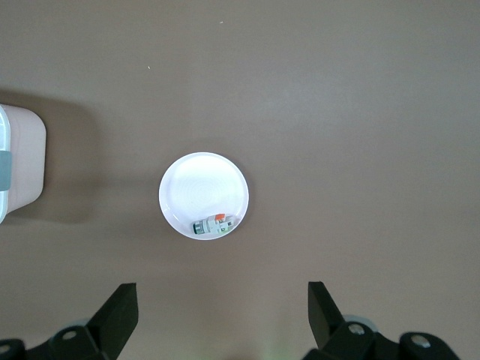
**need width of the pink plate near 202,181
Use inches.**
7.3

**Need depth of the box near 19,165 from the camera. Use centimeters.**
50.3

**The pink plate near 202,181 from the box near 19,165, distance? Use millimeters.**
323

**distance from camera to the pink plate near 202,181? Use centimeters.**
60.4

